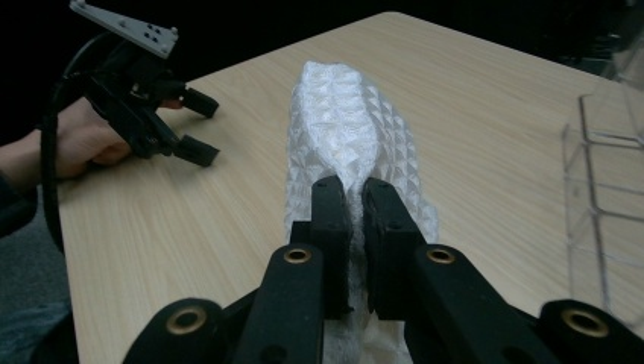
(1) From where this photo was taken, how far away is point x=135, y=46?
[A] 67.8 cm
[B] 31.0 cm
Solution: B
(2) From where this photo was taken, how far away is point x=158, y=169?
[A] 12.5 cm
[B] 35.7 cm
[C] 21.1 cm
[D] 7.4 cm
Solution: B
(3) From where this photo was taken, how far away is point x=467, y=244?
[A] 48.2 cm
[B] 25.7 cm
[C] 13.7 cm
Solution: B
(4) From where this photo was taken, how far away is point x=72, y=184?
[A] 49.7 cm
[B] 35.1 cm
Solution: B
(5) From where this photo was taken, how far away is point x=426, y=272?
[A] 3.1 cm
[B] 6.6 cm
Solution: B
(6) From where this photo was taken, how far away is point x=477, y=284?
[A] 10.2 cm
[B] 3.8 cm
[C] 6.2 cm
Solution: C
